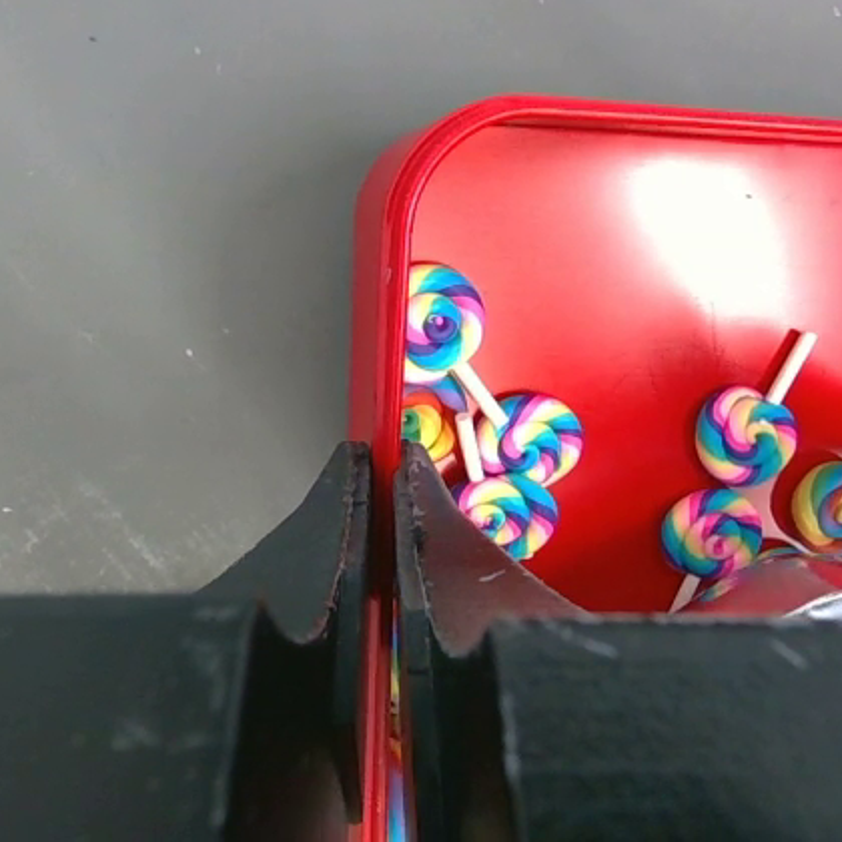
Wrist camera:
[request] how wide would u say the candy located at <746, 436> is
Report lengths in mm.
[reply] About 25 mm
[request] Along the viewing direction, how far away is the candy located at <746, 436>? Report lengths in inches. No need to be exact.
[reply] About 7 in
